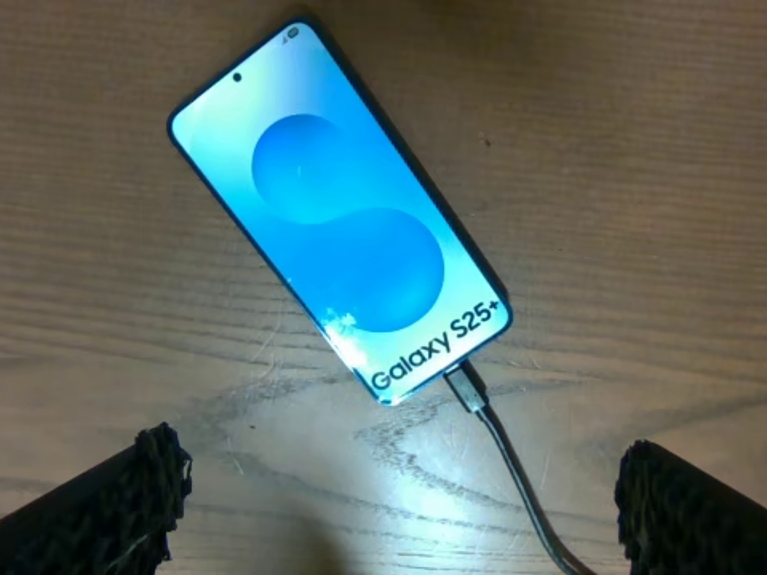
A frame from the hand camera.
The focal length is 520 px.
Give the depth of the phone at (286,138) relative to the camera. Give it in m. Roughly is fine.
0.21 metres.

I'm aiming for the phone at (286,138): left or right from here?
Left.

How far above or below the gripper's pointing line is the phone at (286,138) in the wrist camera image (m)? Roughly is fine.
Up by 0.03 metres.

